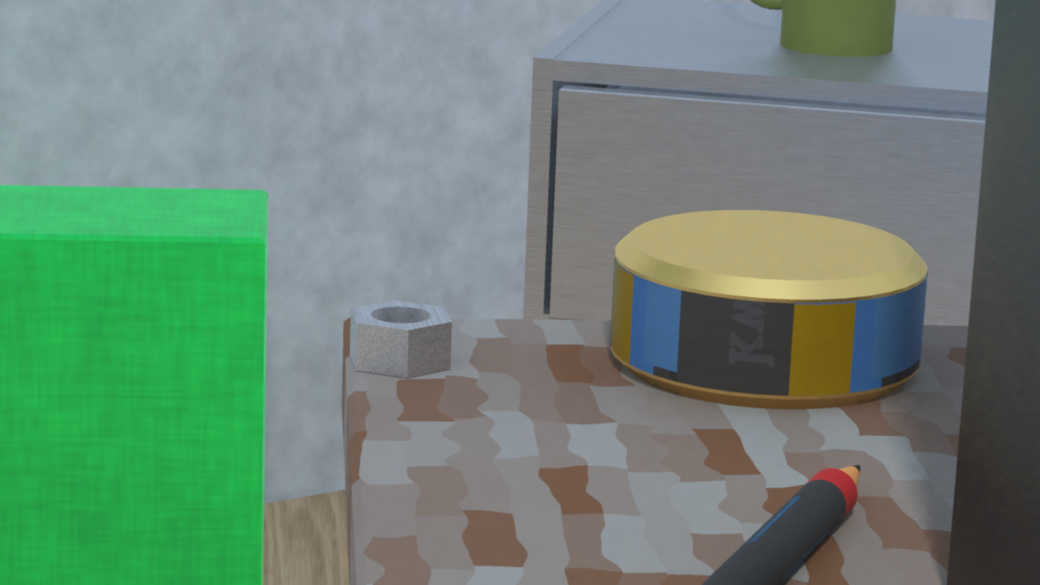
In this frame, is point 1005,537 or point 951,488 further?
point 951,488

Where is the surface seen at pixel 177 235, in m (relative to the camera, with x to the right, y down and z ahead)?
(-0.283, -0.047, 2.248)

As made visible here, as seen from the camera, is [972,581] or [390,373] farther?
[390,373]

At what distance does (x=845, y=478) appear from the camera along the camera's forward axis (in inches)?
24.66

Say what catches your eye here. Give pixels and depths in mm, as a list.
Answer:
- can [768,309]: 699 mm

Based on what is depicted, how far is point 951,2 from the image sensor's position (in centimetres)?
344.9

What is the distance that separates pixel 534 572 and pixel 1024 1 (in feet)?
0.544

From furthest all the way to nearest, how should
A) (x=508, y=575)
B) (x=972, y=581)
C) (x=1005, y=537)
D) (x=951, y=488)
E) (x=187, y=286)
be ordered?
(x=187, y=286), (x=951, y=488), (x=508, y=575), (x=972, y=581), (x=1005, y=537)

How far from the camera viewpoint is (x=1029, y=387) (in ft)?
1.645

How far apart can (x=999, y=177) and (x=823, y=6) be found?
1.068 meters

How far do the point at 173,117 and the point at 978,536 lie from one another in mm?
2393

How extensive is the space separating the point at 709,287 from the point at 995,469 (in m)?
0.180

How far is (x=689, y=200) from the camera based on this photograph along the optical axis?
1.546m

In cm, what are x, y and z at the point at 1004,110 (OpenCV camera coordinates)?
(9.6, -3.6, 53.5)

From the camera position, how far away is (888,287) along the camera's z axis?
710 mm

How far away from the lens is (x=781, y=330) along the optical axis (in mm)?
701

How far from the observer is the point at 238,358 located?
2274 mm

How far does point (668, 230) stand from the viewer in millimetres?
748
